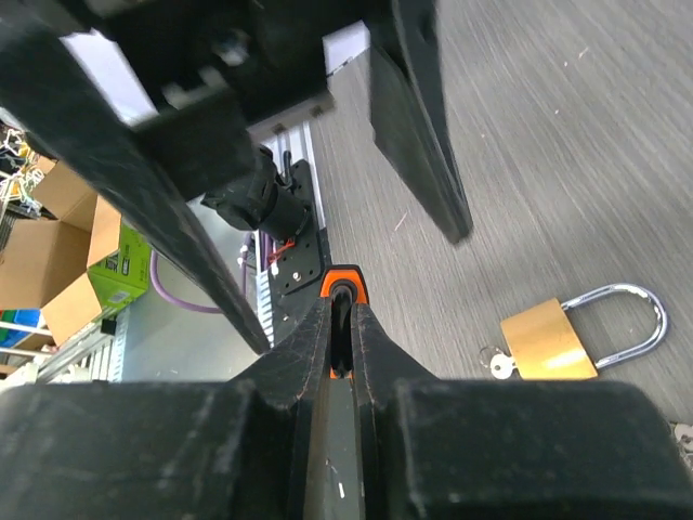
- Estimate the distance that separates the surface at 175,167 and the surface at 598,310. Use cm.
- 31.4 cm
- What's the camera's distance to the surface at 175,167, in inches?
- 6.6 in
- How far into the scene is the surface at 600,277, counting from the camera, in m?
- 0.331 m
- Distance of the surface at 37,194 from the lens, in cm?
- 81.3 cm
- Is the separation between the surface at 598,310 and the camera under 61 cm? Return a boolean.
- true
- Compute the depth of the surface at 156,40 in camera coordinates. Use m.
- 0.143 m
